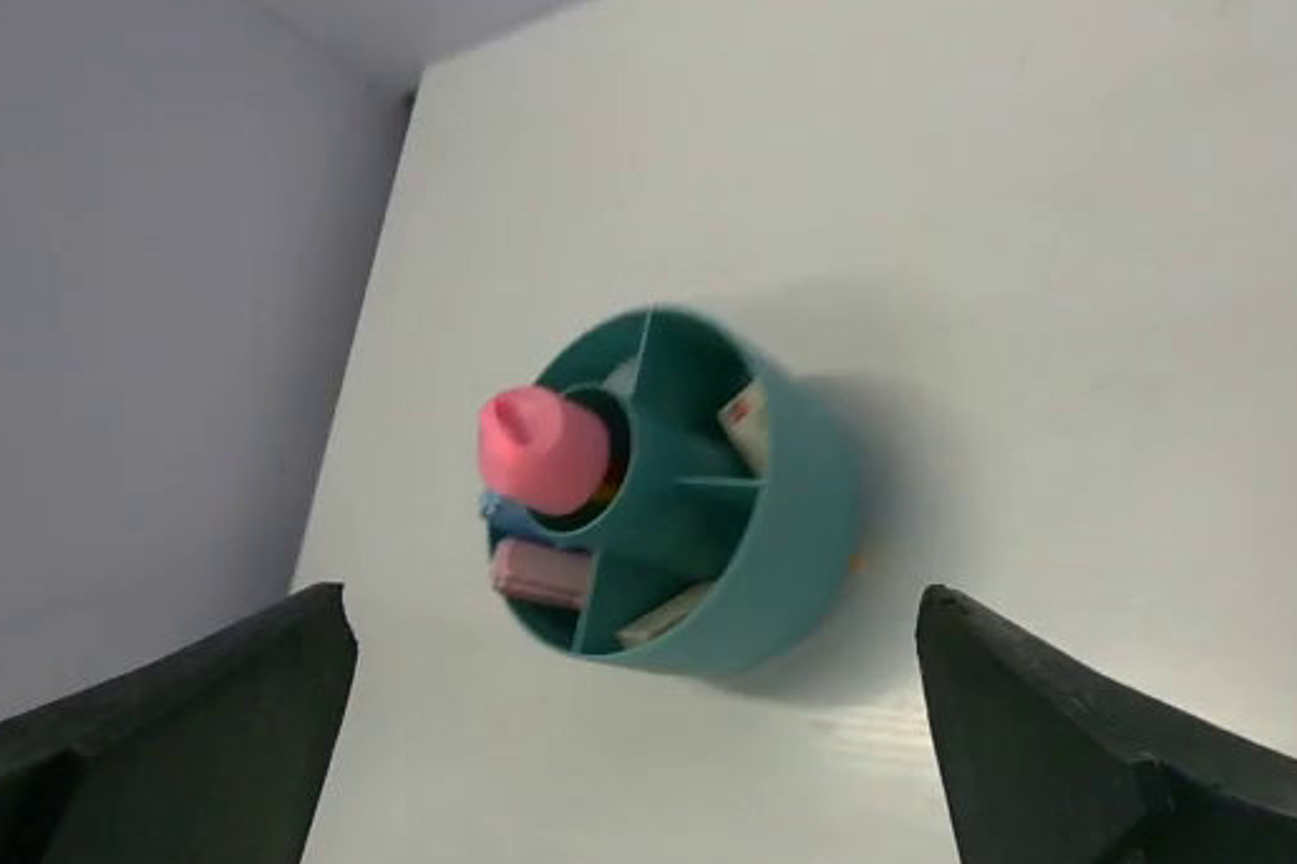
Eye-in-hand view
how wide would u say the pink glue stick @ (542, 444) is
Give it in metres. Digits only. 0.050
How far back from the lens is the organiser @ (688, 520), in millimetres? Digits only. 391
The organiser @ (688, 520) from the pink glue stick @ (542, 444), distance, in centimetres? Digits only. 7.3
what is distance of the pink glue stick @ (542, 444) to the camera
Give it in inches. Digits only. 13.7
